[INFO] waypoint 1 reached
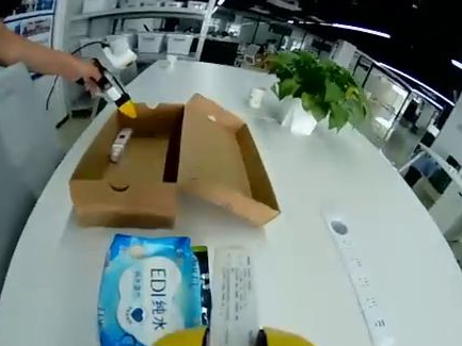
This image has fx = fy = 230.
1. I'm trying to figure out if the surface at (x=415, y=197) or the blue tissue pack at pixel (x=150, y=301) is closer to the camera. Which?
the blue tissue pack at pixel (x=150, y=301)
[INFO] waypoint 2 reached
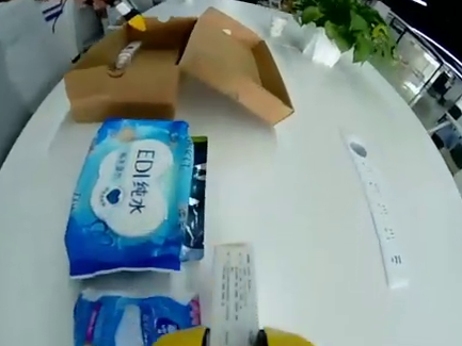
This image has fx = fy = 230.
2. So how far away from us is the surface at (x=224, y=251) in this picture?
roughly 5.7 inches
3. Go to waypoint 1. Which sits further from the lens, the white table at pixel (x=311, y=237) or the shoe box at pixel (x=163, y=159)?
the shoe box
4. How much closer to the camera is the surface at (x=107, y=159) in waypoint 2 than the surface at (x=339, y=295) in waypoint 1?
3.1 inches
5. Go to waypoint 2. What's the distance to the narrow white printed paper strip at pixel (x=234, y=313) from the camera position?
roughly 4.1 inches
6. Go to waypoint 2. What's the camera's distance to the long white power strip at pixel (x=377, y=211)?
roughly 11.5 inches
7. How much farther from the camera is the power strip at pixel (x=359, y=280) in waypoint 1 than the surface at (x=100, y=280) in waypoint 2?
6.0 inches
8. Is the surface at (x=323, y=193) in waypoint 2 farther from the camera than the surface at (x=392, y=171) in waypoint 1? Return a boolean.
false
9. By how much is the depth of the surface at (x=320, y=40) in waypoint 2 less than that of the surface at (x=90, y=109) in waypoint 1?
66.2 inches
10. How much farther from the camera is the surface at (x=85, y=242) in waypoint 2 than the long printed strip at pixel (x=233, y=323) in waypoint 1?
1.9 inches
